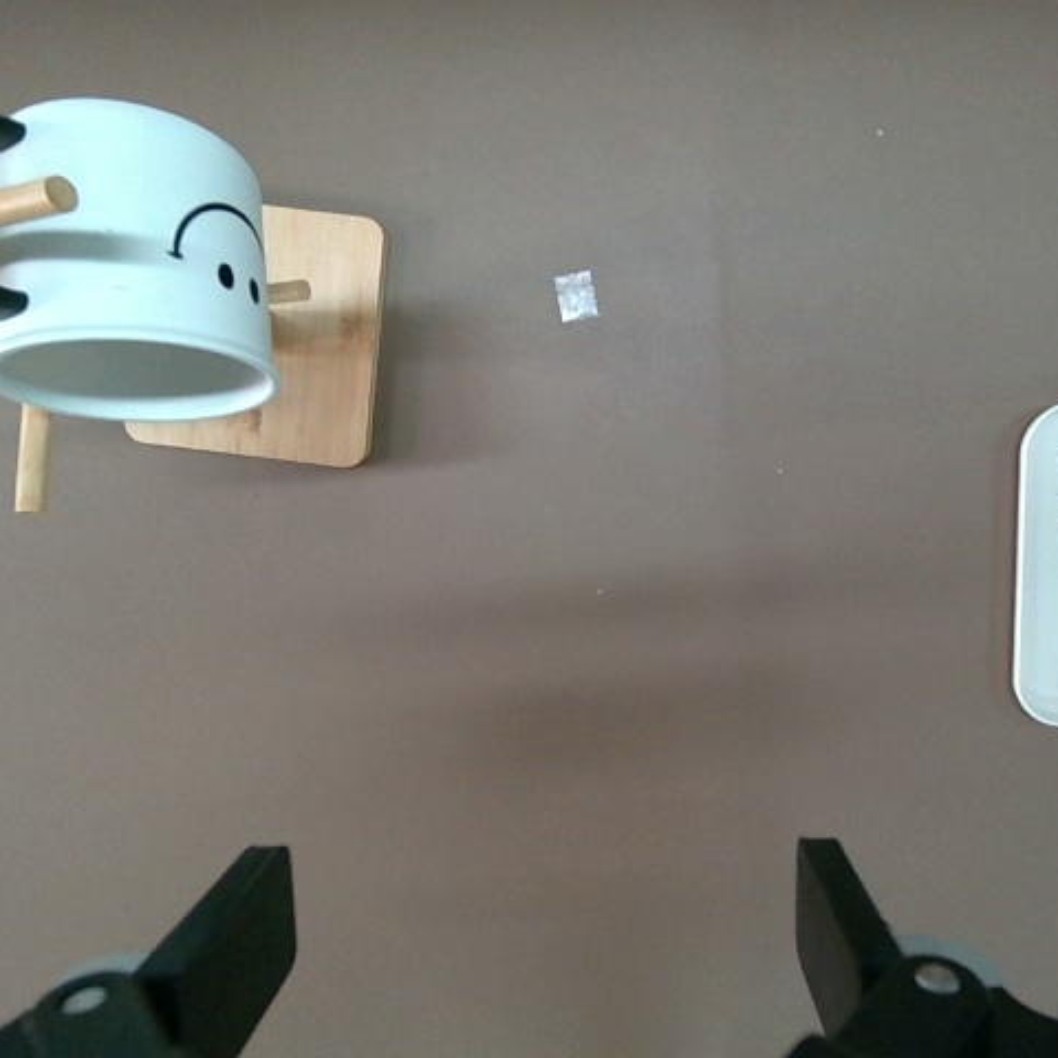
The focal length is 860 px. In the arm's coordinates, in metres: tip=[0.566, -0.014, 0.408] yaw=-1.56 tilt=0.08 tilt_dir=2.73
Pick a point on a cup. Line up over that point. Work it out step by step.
Cup: at (124, 243)
Where the gripper would land: (608, 534)
Offset right in the image ≈ -0.145 m
Offset up in the image ≈ 0.142 m
Image right, in the arm's axes = (cos(yaw), sin(yaw)) = (cos(-1.56), sin(-1.56)) = (0.011, -1.000)
Image up, in the arm's axes = (-sin(yaw), cos(yaw)) = (1.000, 0.011)
Move = offset right · image right + offset up · image up = -0.145 · (0.011, -1.000) + 0.142 · (1.000, 0.011) = (0.140, 0.147) m
Goal = tip + move = (0.566, -0.014) + (0.140, 0.147) = (0.706, 0.133) m
Length of the move = √(0.140² + 0.147²) = 0.203 m
Lined up already (within 0.02 m)? 0.203 ≥ 0.02, so no
